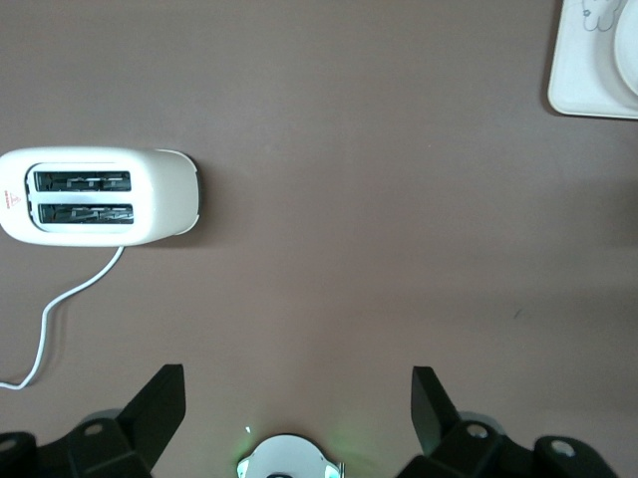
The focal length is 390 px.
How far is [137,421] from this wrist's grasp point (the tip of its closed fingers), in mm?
68

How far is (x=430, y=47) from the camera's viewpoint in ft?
1.931

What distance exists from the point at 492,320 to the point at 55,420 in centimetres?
82.1

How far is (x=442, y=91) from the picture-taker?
1.960ft

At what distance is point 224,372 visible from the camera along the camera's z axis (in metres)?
0.690

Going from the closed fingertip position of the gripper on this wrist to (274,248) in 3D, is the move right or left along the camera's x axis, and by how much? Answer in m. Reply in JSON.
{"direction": "left", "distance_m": 0.069}

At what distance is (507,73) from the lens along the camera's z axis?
589mm

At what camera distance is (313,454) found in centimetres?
68.9

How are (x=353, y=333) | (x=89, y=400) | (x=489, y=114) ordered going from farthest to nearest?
(x=89, y=400) → (x=353, y=333) → (x=489, y=114)

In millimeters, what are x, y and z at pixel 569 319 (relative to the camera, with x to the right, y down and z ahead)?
(416, 127, 643)

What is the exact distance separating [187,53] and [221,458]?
2.341 ft

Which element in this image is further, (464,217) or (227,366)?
(227,366)

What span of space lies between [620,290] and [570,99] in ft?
1.056

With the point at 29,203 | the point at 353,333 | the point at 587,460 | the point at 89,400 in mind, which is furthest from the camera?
the point at 89,400

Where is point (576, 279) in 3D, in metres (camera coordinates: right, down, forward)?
(0.420, 0.059, 0.632)

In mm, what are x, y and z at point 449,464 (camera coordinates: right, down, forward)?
(29, 51, 89)

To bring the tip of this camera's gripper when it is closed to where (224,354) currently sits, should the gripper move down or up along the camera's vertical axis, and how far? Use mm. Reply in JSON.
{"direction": "down", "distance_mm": 134}

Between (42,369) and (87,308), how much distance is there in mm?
155

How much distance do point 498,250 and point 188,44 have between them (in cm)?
59.8

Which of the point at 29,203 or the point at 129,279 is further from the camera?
the point at 129,279

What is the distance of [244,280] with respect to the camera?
2.168ft

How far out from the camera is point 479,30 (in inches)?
22.88

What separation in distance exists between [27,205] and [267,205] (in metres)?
0.325

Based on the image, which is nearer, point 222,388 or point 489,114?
point 489,114

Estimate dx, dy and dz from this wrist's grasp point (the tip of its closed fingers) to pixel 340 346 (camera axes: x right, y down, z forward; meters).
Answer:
(0.042, 0.116, 0.506)

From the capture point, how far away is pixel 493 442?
0.327 ft

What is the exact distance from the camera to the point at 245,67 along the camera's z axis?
0.607 m
